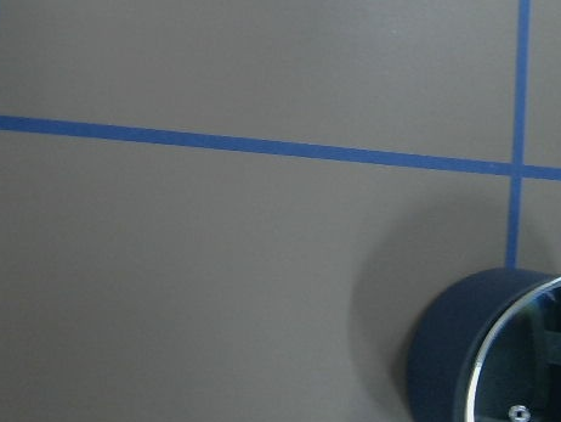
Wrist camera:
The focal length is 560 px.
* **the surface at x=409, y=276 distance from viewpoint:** 43.8 cm
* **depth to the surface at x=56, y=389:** 37.8 cm
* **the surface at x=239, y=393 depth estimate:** 40.8 cm
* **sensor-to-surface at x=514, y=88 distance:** 45.6 cm
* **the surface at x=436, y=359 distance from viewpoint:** 39.5 cm
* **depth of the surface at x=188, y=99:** 39.5 cm
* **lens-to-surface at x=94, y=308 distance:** 38.3 cm
